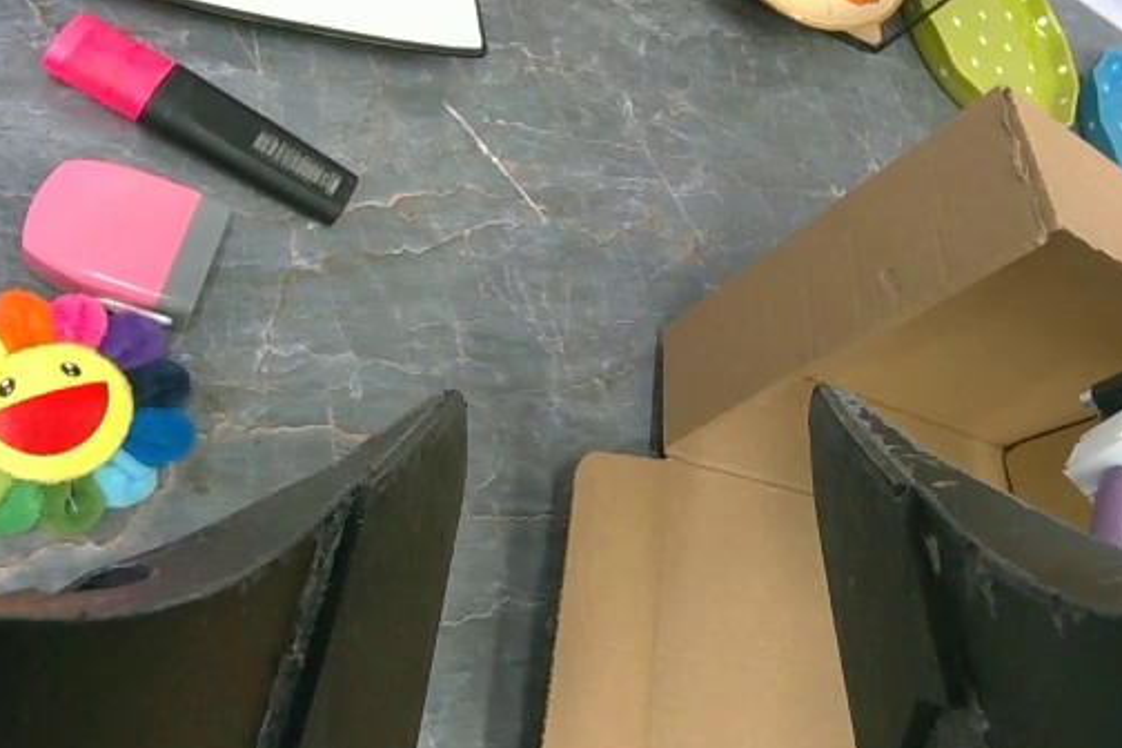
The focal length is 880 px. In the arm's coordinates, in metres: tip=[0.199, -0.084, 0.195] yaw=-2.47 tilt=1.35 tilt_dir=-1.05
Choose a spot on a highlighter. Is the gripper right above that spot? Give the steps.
Highlighter: pixel (92, 56)
Spot straight below the gripper: (333, 553)
Gap right in the image ≈ -0.106 m
Gap up in the image ≈ 0.149 m
Image right, in the arm's axes = (cos(yaw), sin(yaw)) = (cos(-2.47), sin(-2.47)) = (-0.783, -0.622)
Image up, in the arm's axes = (-sin(yaw), cos(yaw)) = (0.622, -0.783)
Move = gap right × image right + gap up × image up = -0.106 × (-0.783, -0.622) + 0.149 × (0.622, -0.783) = (0.176, -0.051) m
New position = tip + move = (0.199, -0.084) + (0.176, -0.051) = (0.375, -0.135) m
Length of the move = √(0.176² + (-0.051)²) = 0.183 m
Lined up (within 0.02 m)? 0.183 ≥ 0.02, so no
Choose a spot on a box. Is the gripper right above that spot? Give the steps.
Box: pixel (978, 228)
Spot straight below the gripper: (333, 553)
Gap right in the image ≈ 0.133 m
Gap up in the image ≈ 0.084 m
Image right, in the arm's axes = (cos(yaw), sin(yaw)) = (cos(-2.47), sin(-2.47)) = (-0.783, -0.622)
Image up, in the arm's axes = (-sin(yaw), cos(yaw)) = (0.622, -0.783)
Move = gap right × image right + gap up × image up = 0.133 × (-0.783, -0.622) + 0.084 × (0.622, -0.783) = (-0.052, -0.148) m
New position = tip + move = (0.199, -0.084) + (-0.052, -0.148) = (0.147, -0.232) m
Length of the move = √((-0.052)² + (-0.148)²) = 0.157 m
Lined up (within 0.02 m)? 0.157 ≥ 0.02, so no
